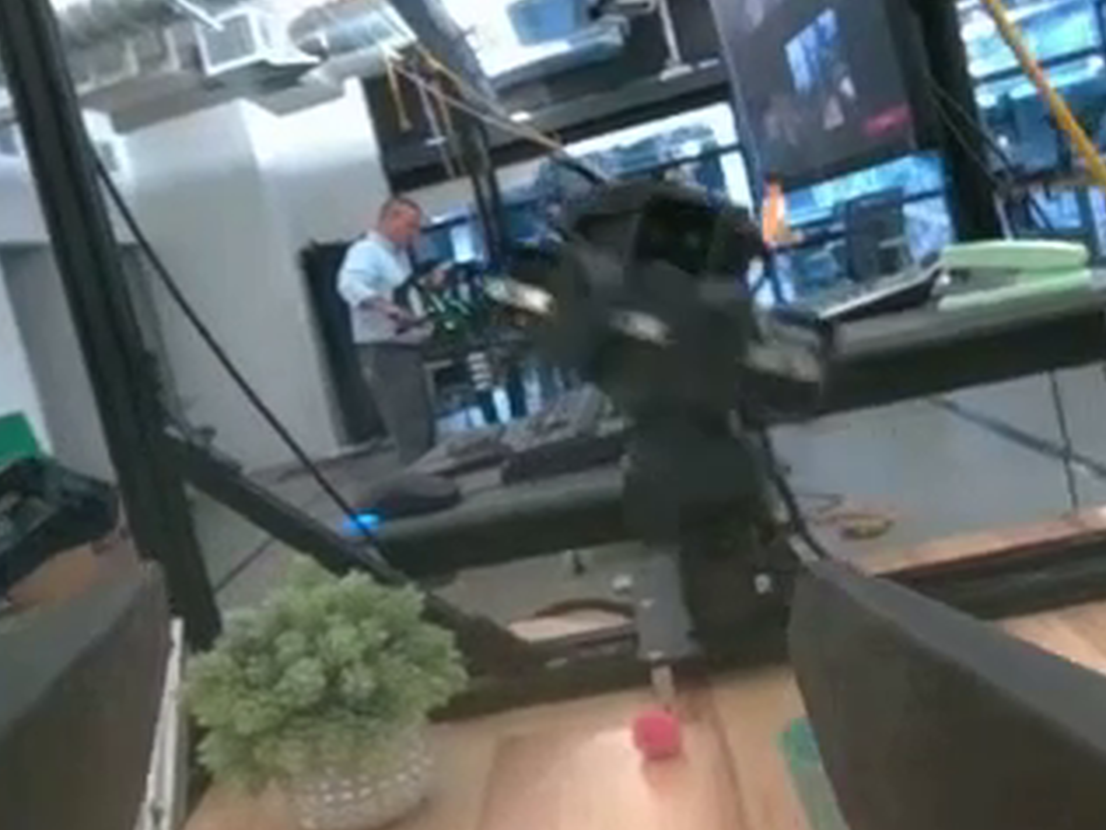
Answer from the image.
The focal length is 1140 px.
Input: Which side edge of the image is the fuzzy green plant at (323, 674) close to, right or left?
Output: left
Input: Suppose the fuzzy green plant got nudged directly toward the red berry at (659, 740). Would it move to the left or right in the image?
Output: right
